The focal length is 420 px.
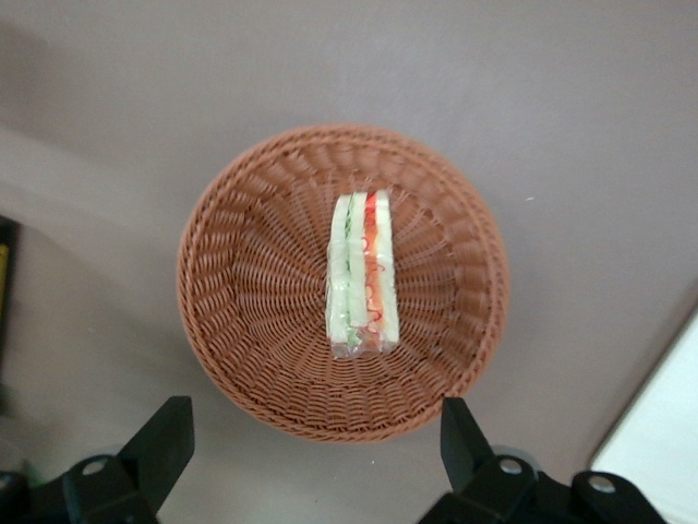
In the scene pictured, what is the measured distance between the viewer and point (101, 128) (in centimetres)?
41.0

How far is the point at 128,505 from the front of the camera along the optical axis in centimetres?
8.4

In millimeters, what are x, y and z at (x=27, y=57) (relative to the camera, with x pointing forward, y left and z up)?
(400, 307, 199)

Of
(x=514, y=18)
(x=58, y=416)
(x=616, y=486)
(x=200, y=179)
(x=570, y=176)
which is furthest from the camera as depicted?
(x=58, y=416)

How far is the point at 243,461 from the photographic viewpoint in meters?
0.492

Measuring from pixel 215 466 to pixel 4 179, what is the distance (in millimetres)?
385

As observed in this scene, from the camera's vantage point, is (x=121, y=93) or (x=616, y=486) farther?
(x=121, y=93)

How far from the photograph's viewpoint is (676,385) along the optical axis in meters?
0.420

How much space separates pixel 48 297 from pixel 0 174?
0.442 feet

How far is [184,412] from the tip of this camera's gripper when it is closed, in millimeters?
49

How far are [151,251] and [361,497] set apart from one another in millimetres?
362

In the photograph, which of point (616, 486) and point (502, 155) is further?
point (502, 155)

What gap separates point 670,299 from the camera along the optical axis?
40.2 cm

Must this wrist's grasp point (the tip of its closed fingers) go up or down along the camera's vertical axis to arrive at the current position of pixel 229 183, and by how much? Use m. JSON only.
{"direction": "up", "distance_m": 0.123}

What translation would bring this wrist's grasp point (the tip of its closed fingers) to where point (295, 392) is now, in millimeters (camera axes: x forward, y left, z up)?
(268, 46, -75)

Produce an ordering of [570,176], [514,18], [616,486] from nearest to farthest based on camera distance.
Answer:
[616,486] < [514,18] < [570,176]

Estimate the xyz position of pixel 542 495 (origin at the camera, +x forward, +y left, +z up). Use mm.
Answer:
(99, -45, -54)

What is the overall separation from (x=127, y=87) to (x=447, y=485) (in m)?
0.531

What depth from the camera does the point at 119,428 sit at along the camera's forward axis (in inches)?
19.60

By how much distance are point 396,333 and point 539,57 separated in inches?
10.54

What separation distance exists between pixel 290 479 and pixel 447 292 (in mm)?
291

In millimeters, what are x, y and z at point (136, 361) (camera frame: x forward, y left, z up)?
(472, 242, -106)

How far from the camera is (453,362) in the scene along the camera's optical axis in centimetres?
39.7

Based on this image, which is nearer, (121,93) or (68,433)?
(121,93)

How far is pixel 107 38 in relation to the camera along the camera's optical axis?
389 millimetres

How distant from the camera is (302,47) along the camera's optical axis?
1.234 feet

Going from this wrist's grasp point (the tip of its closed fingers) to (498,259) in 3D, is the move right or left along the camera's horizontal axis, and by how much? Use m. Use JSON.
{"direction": "right", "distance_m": 0.135}
